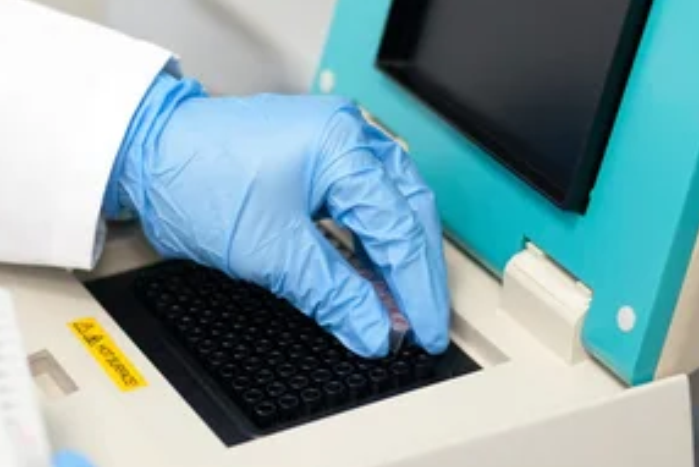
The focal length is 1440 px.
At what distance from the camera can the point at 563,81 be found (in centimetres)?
79

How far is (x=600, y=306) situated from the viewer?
0.75 metres

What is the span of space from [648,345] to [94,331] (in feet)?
0.96

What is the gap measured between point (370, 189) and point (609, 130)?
14 cm

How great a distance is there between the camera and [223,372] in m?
0.74

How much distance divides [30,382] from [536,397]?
0.86 ft

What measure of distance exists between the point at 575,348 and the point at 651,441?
6 centimetres

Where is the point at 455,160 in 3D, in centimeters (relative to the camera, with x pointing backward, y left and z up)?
(-86, -6, 4)

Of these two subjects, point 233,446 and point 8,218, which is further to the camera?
point 8,218

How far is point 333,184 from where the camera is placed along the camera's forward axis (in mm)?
811

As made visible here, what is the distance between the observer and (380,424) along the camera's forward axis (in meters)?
0.70

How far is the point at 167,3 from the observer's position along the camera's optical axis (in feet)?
5.56

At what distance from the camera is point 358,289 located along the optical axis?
2.58 feet

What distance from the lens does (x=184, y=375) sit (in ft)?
2.44

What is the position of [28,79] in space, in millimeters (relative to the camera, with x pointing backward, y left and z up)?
(-843, 187, 89)

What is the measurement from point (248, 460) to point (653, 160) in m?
0.25

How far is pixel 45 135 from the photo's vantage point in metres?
0.84

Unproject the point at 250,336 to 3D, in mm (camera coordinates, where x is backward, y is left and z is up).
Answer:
(-785, 54, -56)

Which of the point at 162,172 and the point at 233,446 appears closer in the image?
the point at 233,446

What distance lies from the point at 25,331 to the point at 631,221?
325 mm
